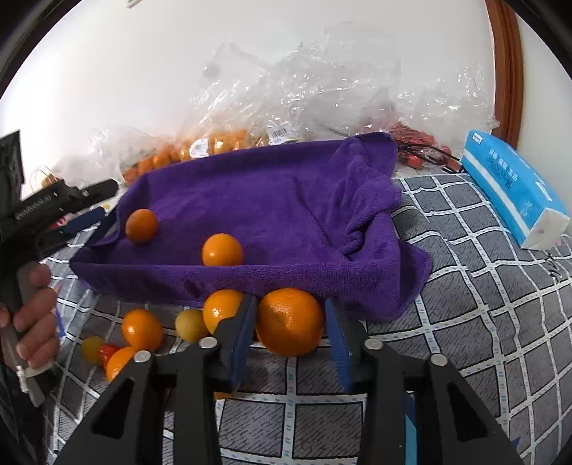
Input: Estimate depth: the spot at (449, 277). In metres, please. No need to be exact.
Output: 0.13
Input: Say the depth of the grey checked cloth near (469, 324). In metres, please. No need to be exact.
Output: 0.10
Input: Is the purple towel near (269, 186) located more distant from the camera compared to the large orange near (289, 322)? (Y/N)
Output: Y.
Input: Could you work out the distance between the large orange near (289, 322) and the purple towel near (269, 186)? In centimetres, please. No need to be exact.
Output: 19
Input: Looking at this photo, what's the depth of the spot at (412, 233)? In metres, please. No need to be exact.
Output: 0.17
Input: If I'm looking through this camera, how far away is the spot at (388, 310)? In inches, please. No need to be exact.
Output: 5
